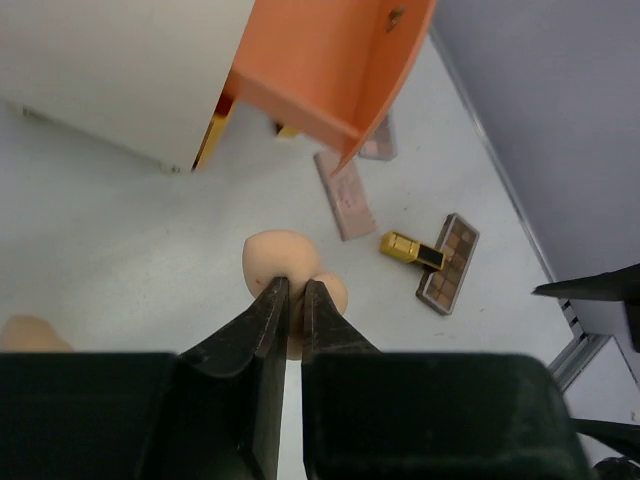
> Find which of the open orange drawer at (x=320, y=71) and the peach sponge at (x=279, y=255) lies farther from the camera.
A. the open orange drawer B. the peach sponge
A
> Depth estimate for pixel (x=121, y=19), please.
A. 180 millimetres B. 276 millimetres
A
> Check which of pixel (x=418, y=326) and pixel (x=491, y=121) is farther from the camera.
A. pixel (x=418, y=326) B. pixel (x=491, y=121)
B
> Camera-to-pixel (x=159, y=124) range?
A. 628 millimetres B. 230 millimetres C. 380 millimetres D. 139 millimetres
B
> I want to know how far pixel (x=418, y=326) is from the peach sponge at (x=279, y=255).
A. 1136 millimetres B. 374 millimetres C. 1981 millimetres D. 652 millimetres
B
